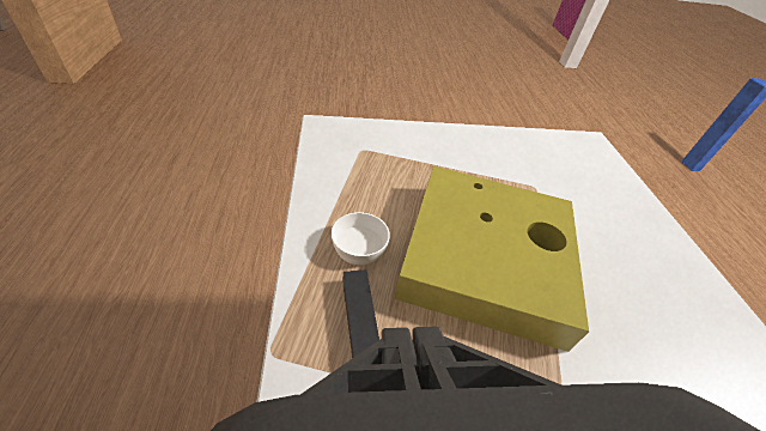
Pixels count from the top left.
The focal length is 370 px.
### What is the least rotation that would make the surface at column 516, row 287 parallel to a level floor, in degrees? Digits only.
0

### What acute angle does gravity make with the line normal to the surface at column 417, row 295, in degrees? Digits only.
90

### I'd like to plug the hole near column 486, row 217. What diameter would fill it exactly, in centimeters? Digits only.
1.5

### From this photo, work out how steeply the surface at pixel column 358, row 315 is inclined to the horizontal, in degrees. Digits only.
0

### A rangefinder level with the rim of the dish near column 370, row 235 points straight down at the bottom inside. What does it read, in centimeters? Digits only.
1.9

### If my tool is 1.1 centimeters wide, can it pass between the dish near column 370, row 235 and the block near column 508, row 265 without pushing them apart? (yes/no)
Yes.

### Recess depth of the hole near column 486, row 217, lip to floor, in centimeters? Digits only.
1.2

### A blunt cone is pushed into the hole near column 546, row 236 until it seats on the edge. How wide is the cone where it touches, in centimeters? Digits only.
4.3

